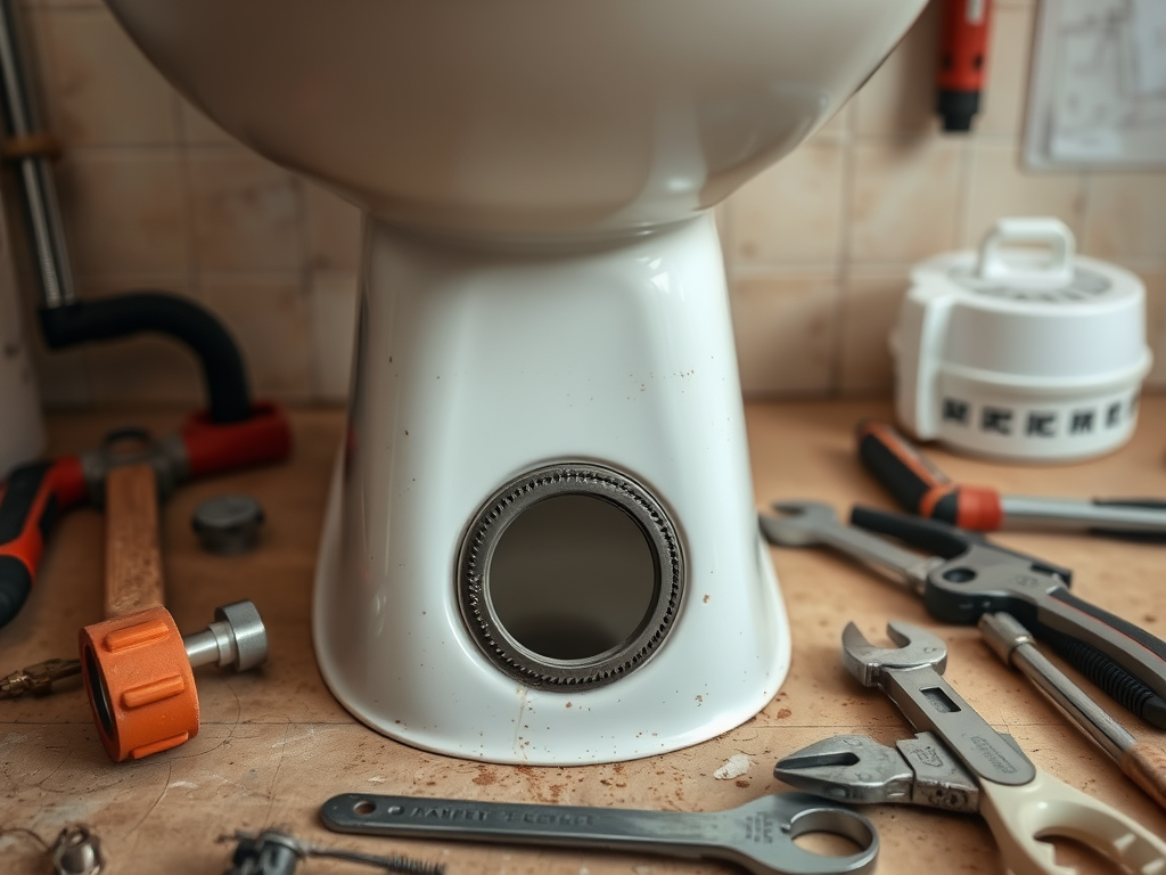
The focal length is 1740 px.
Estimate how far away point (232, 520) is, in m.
1.063
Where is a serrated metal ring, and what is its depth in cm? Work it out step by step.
Location: (520, 504)
Endpoints: (483, 648), (658, 501)
Apparent size = √((658 − 483)² + (648 − 501)²) = 229 px
True size ≈ 11.6 cm
Depth = focal length × true size ÷ apparent size = 1740 × 11.6 ÷ 229 = 88.1 cm
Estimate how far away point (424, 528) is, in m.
0.883
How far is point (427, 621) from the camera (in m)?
0.884
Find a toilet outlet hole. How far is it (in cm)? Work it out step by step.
Location: (571, 575)
Endpoints: (482, 647), (659, 503)
Apparent size = √((659 − 482)² + (647 − 503)²) = 228 px
True size ≈ 12.8 cm
Depth = focal length × true size ÷ apparent size = 1740 × 12.8 ÷ 228 = 97.7 cm
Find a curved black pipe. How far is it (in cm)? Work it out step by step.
Location: (163, 322)
Endpoints: (42, 308), (245, 374)
Apparent size = √((245 − 42)² + (374 − 308)²) = 213 px
True size ≈ 14.4 cm
Depth = focal length × true size ÷ apparent size = 1740 × 14.4 ÷ 213 = 117.6 cm
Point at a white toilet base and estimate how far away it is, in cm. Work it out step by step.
Location: (510, 420)
Endpoints: (538, 256), (551, 761)
Apparent size = √((551 − 538)² + (761 − 256)²) = 505 px
True size ≈ 25.6 cm
Depth = focal length × true size ÷ apparent size = 1740 × 25.6 ÷ 505 = 88.2 cm
